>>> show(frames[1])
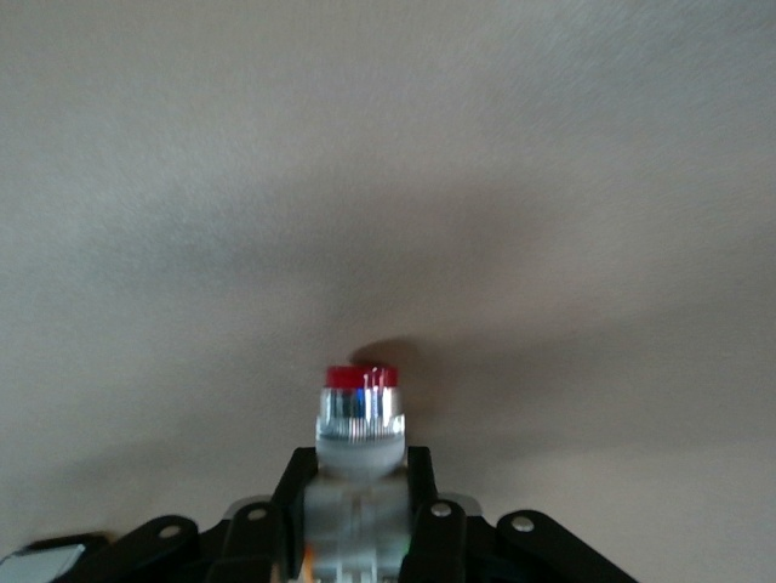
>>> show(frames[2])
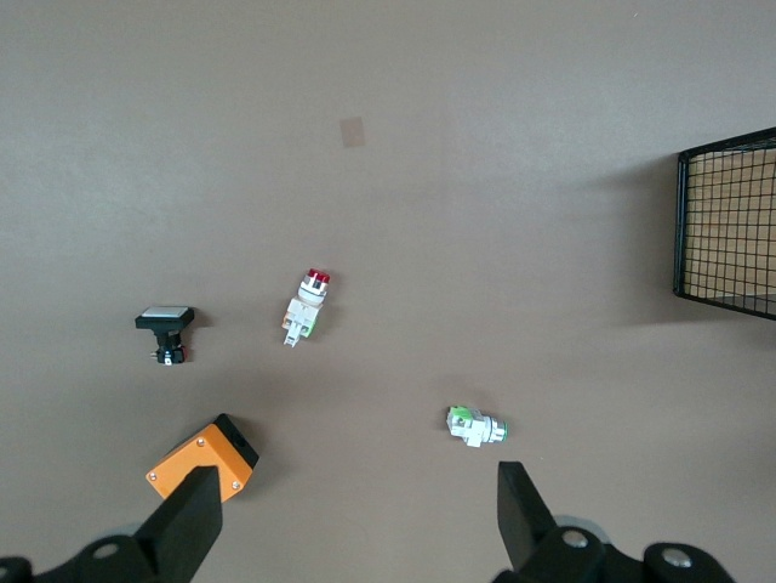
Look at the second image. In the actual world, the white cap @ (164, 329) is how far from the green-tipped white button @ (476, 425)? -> Approximately 34.7 centimeters.
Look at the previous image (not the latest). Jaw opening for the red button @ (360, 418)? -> Approximately 2.7 centimeters.
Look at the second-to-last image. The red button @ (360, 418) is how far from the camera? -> 14.0 centimeters from the camera.
